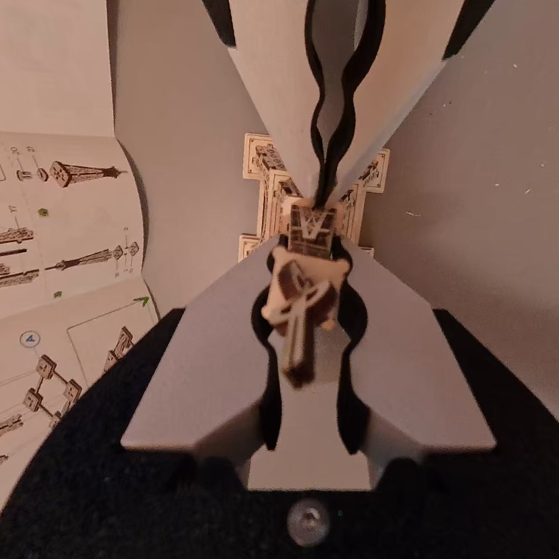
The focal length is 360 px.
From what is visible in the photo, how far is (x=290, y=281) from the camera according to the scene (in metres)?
0.085

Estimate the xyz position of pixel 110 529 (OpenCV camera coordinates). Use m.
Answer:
(-0.023, 0.035, 0.052)

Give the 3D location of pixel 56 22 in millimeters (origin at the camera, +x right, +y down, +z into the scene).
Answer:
(-102, -119, 176)

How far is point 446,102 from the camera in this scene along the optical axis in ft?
0.637

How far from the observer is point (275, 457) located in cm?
27.0

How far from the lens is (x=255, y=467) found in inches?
10.79

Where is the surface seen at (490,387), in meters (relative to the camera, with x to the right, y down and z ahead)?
(0.045, 0.023, 0.071)

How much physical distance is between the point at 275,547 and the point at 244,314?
0.055 metres

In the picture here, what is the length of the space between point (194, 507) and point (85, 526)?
0.056 ft

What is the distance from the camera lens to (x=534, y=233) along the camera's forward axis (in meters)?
0.210

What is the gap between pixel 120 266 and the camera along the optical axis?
22.0 centimetres

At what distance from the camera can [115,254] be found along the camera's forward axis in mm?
215

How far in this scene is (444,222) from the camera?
21.3 centimetres

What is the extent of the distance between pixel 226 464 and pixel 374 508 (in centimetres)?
2.5

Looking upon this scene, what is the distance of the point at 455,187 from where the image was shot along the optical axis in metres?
0.207
